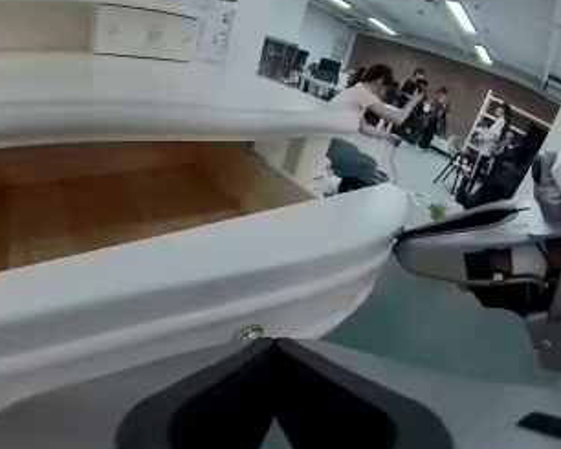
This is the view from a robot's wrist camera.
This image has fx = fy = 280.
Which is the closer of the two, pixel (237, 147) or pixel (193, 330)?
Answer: When pixel (237, 147) and pixel (193, 330) are compared by distance to the camera, the closer is pixel (193, 330).
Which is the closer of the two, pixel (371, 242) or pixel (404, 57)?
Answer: When pixel (371, 242) and pixel (404, 57) are compared by distance to the camera, the closer is pixel (371, 242).
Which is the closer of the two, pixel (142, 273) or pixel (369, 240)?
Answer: When pixel (142, 273) and pixel (369, 240) are compared by distance to the camera, the closer is pixel (142, 273).
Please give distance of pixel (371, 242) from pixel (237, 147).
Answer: From pixel (371, 242) to pixel (237, 147) it is 8.6in.
